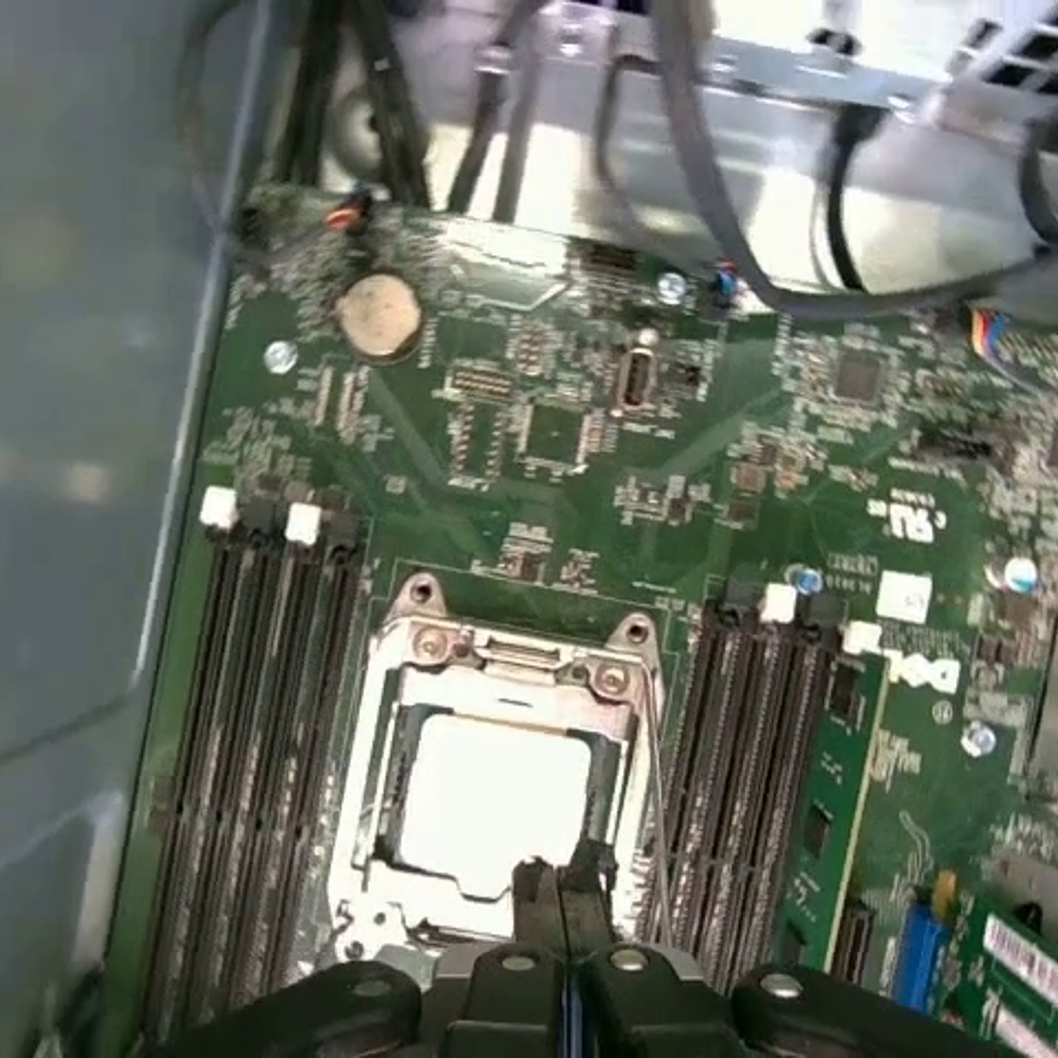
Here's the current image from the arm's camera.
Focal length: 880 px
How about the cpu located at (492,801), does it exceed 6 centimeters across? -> No.
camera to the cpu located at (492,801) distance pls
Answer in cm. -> 21.8 centimeters.
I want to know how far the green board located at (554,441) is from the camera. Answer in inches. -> 8.9 inches.
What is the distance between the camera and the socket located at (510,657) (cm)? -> 22.0 centimeters.
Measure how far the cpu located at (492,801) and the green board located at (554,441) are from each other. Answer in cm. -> 9.2 centimeters.
